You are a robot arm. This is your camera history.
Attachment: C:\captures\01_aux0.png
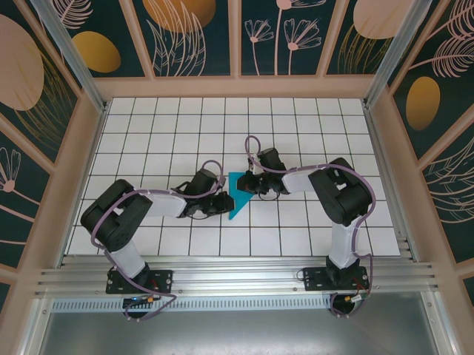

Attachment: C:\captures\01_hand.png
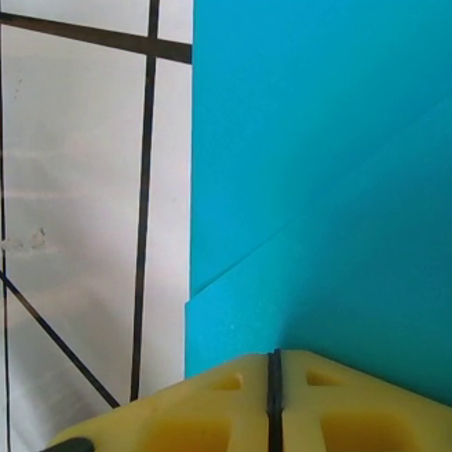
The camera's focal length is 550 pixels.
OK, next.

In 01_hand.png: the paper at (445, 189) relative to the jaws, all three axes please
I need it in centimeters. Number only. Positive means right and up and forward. [2.1, 4.0, -0.6]
